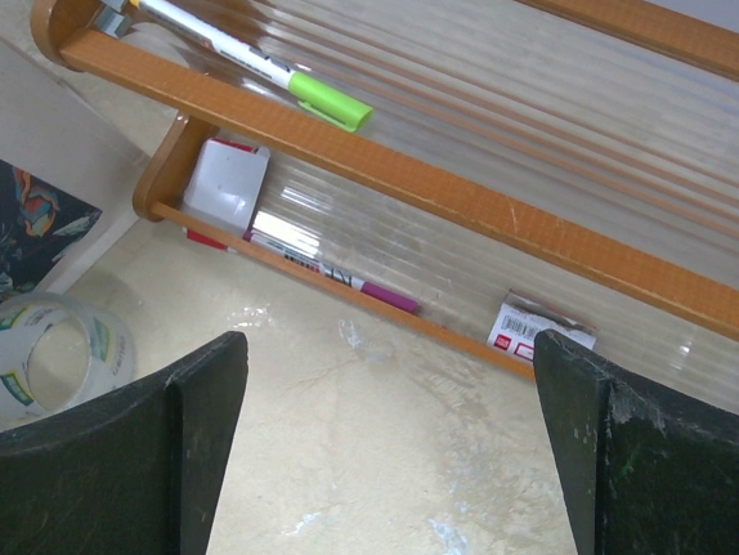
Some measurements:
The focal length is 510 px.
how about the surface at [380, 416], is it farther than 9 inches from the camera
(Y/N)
Y
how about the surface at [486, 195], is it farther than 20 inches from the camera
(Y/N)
N
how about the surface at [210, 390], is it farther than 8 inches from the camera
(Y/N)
N
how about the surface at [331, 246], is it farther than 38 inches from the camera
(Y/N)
N
